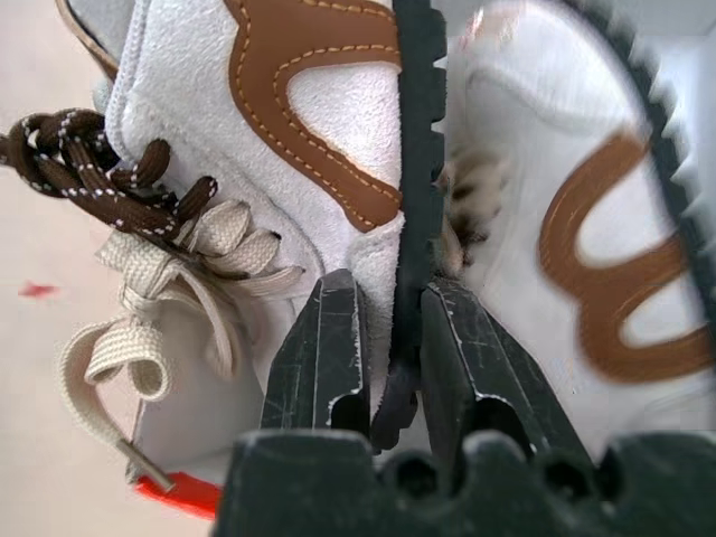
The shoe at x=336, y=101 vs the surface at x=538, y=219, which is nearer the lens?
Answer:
shoe at x=336, y=101
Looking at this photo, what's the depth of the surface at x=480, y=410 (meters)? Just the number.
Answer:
0.063
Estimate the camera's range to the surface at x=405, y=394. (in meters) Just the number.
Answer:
0.104
